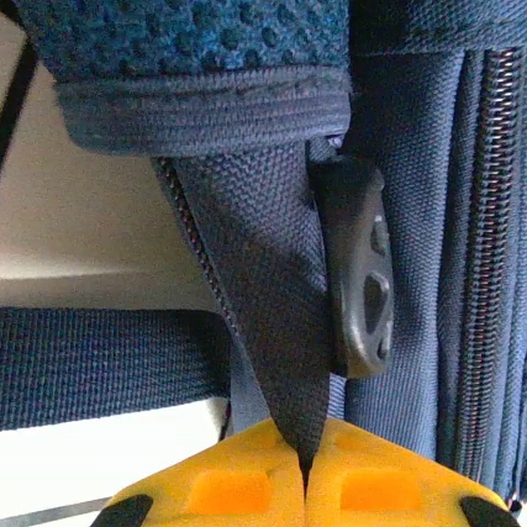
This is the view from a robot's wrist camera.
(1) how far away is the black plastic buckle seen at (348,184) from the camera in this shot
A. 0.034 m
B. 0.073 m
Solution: B
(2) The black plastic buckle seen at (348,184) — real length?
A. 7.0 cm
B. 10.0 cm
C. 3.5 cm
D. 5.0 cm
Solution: C
